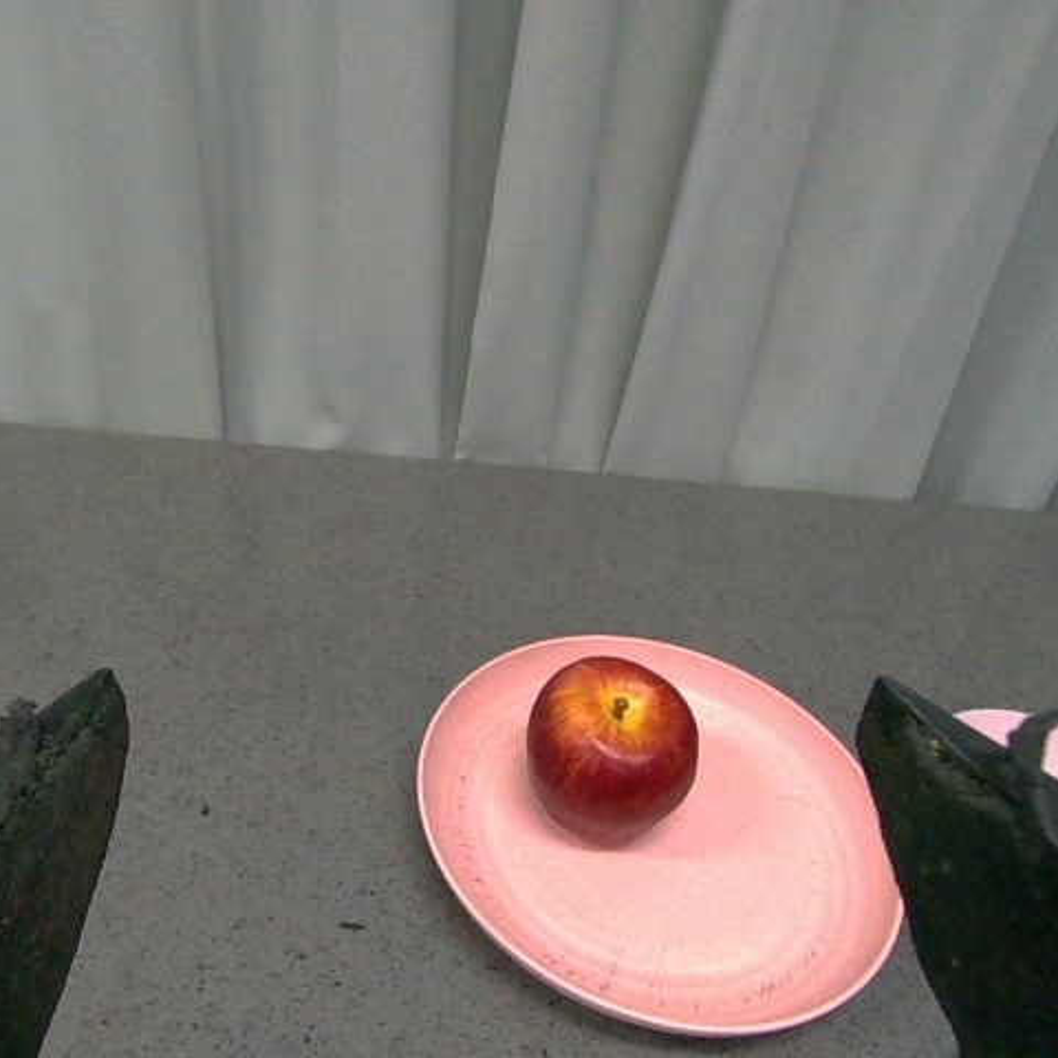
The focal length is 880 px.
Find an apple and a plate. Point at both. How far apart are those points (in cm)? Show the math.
Apple: at (613, 732), depth ≈ 39.3 cm
Plate: at (746, 915), depth ≈ 39.5 cm
Difference across the image ≈ 10.3 cm
Depth difference = 39.5 - 39.3 = 0.2 cm
Straight-line distance = √(difference across the image² + depth difference²) = √(10.3² + 0.2²) = 10.3 cm
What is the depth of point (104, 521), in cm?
65.0
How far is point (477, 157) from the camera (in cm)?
64.1
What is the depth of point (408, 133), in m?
0.619
